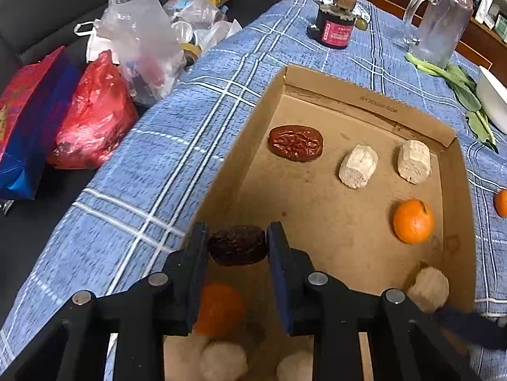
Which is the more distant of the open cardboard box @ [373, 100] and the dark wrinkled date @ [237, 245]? The open cardboard box is more distant.
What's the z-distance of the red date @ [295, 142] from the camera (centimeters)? Looks like 19.6 centimeters.
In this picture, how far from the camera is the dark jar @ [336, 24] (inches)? It's roughly 12.0 inches from the lens.
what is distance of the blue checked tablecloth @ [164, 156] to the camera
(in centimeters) 19.9 centimeters.
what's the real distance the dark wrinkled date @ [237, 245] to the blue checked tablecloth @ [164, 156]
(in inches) Looks like 4.4 inches.
